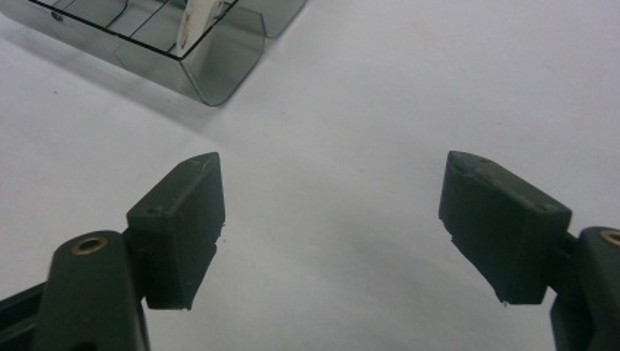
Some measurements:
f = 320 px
The additional distance from the camera to the spot at 527,167, beyond the spot at 182,280, is 3.4 inches.
The spot at 299,180 is at a depth of 6.4 inches.
From the camera's viewpoint, the closer of the spot at 445,100 and the spot at 433,269 is the spot at 433,269.
